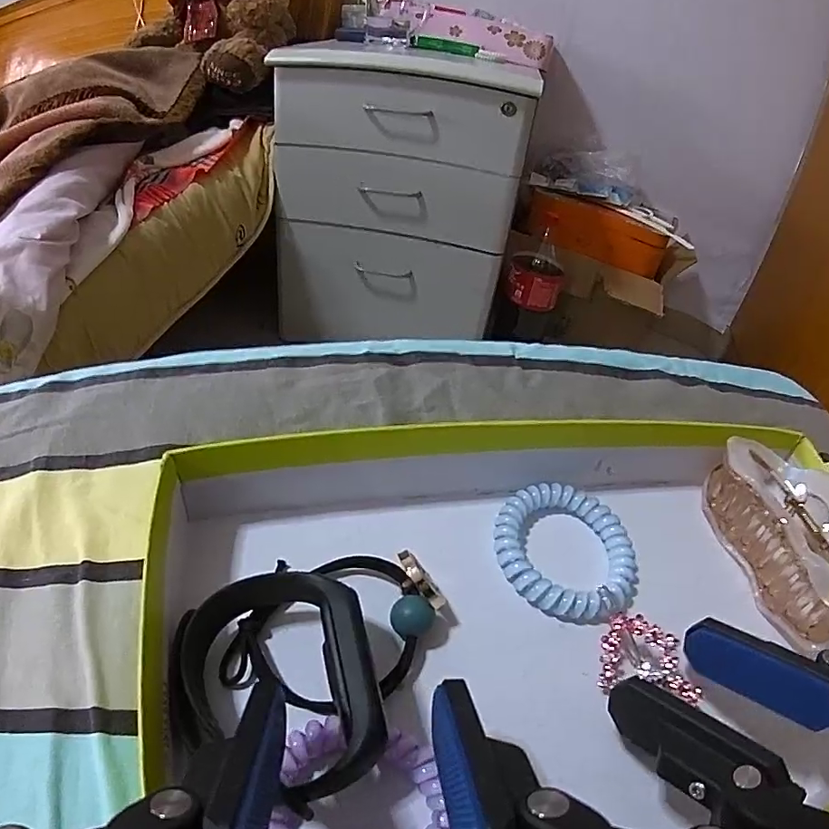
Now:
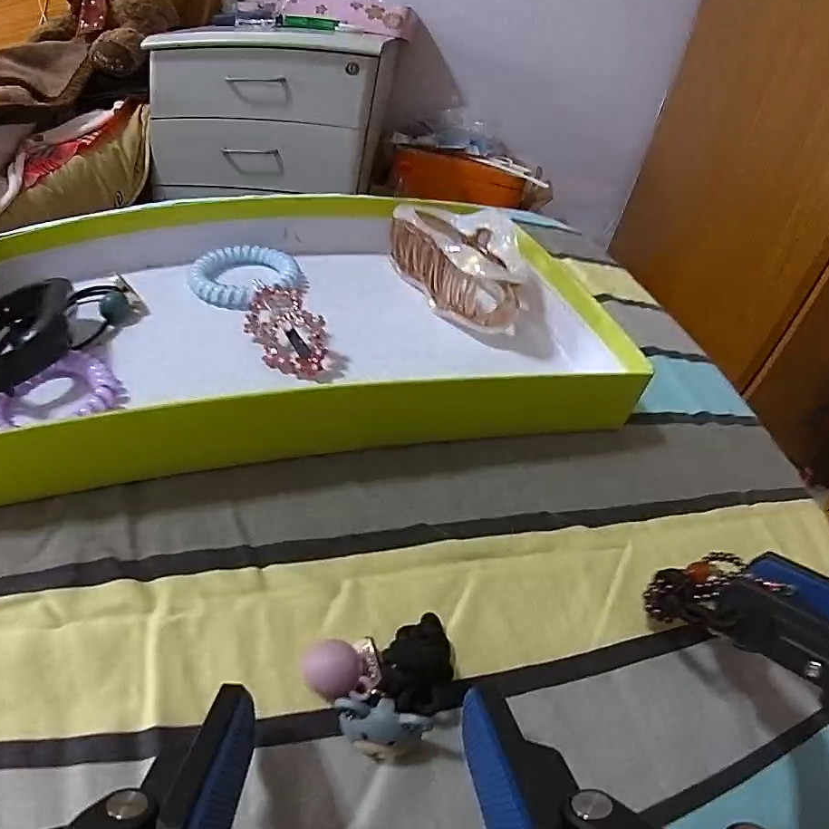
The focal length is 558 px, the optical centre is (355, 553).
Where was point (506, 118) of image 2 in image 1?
[644, 163]
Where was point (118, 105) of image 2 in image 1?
[235, 125]
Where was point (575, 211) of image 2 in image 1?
[708, 265]
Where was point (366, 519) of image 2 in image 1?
out of view
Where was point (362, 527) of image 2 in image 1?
out of view
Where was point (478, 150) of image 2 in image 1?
[619, 199]
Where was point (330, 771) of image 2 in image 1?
out of view
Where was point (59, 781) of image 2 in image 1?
out of view
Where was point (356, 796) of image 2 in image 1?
out of view
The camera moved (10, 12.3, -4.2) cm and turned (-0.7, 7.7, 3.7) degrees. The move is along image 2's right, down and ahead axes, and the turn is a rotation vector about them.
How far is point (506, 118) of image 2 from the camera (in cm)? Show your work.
Same point in image 1: (644, 163)
Lens distortion: too large to triangulate
Estimated depth ≈ 98.8 cm
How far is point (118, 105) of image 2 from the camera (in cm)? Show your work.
Same point in image 1: (235, 125)
Lens distortion: too large to triangulate
Estimated depth ≈ 71.0 cm
